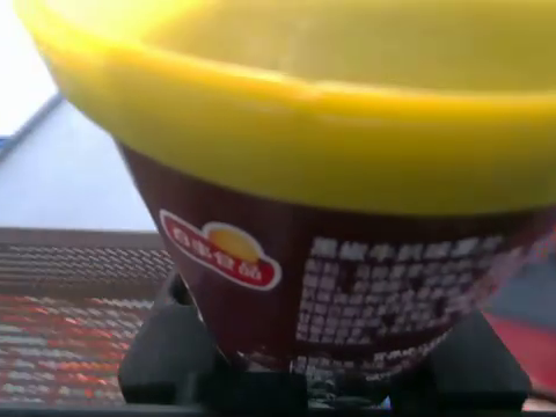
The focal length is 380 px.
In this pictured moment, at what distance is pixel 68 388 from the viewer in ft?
1.10

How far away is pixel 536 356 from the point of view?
0.24 metres

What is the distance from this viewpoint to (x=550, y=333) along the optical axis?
0.24 meters

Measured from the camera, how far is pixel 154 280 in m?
0.37

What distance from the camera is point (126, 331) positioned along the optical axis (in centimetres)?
36.8

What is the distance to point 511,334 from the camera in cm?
24.3
